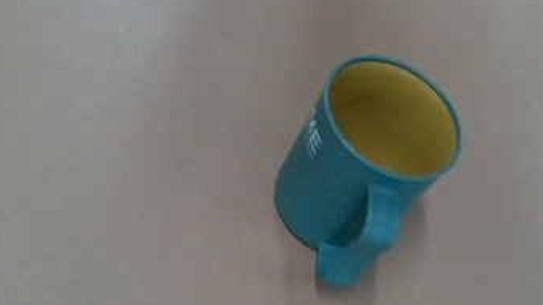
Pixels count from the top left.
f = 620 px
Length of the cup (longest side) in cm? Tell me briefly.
I'd say 12.0 cm.

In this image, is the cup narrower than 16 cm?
Yes

